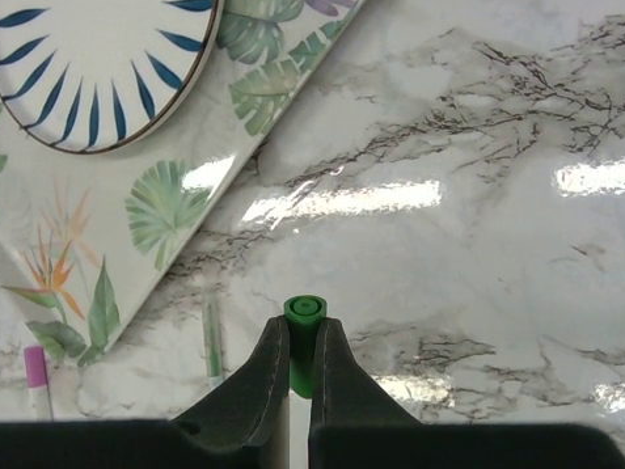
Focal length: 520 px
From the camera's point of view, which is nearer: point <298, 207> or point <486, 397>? point <486, 397>
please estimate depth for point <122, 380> 0.367 meters
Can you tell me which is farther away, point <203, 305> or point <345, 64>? point <203, 305>
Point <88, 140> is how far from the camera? 0.346 meters
